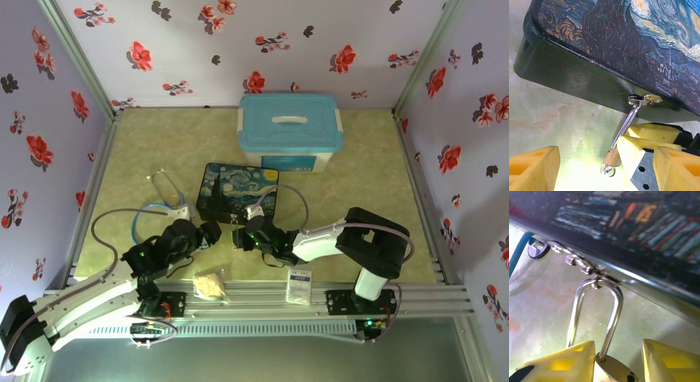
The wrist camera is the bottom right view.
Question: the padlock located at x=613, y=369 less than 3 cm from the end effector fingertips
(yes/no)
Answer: Yes.

